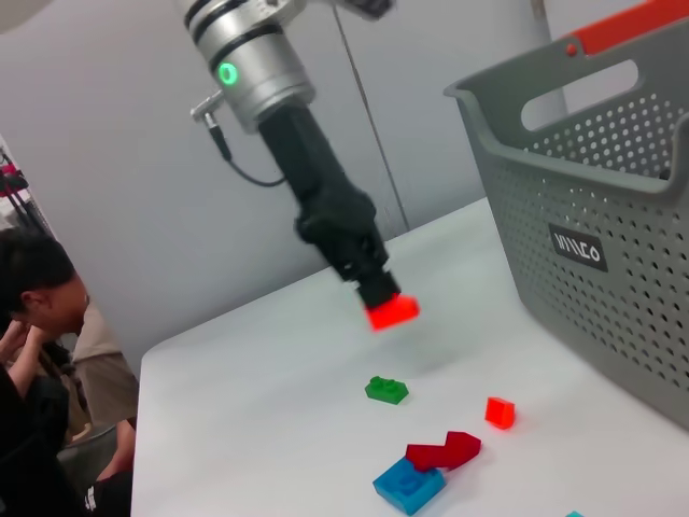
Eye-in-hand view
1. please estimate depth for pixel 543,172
39 cm
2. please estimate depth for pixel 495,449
42 cm
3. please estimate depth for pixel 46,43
70 cm
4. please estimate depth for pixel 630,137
58 cm
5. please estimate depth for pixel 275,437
52 cm
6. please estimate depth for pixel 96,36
71 cm
